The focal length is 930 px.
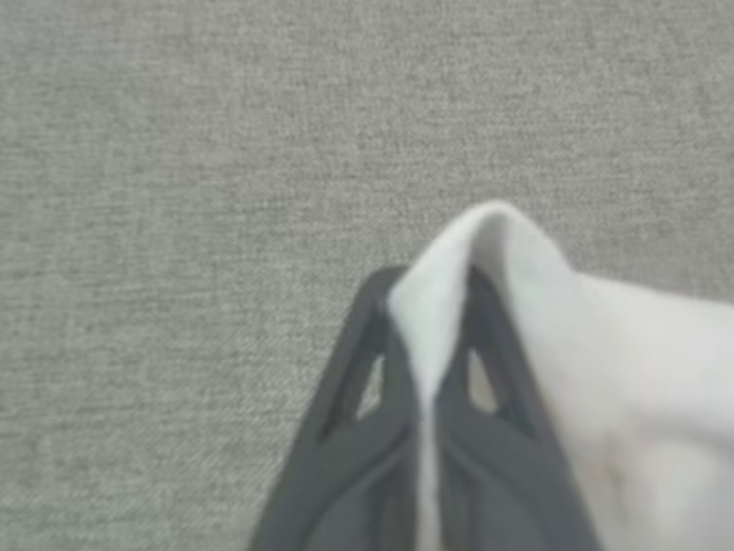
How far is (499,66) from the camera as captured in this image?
0.196 m

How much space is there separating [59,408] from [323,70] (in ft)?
0.285

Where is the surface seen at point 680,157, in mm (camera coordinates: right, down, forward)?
(64, -24, 180)

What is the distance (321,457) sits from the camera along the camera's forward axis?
0.259 ft

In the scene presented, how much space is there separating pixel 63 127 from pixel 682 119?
12.7 cm

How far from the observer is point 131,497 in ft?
0.493

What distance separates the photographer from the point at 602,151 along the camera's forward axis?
0.598 ft

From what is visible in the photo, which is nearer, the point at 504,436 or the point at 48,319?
the point at 504,436

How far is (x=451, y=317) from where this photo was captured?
0.090m

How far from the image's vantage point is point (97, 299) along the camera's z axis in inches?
6.66

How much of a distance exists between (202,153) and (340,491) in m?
0.123

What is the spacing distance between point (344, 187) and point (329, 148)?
1.1 centimetres

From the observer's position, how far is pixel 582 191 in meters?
0.177

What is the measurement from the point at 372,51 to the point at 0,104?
0.077 meters

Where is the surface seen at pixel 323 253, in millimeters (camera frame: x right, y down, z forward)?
(-7, -4, 172)

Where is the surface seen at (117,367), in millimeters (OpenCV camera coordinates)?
(-41, 15, 162)

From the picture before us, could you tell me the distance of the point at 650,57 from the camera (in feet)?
0.644

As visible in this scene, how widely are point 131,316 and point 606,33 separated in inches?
4.65

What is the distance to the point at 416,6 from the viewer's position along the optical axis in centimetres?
20.8
